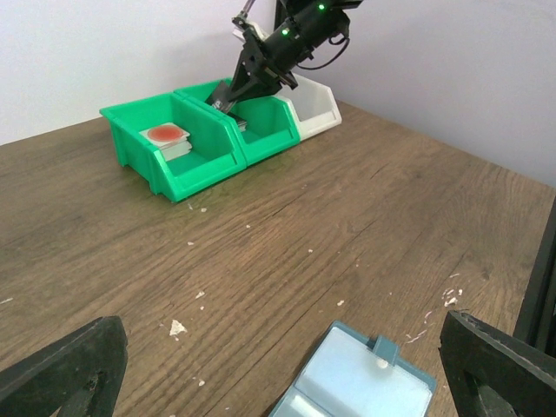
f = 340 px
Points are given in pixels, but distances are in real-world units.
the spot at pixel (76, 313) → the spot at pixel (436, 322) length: 362 mm
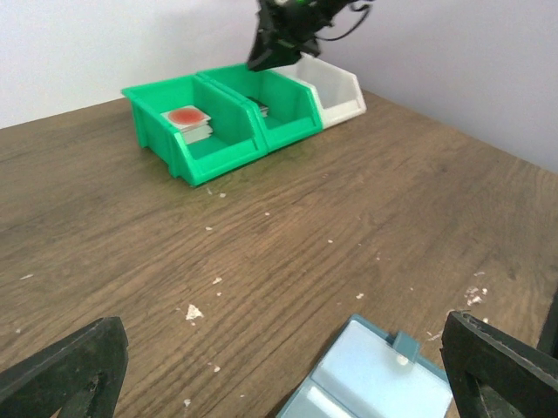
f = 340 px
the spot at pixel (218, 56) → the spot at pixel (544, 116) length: 641 mm
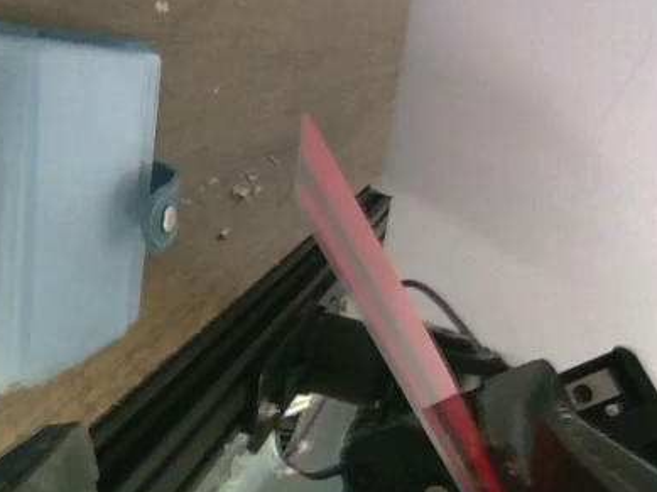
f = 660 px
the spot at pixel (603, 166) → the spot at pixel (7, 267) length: 661 mm
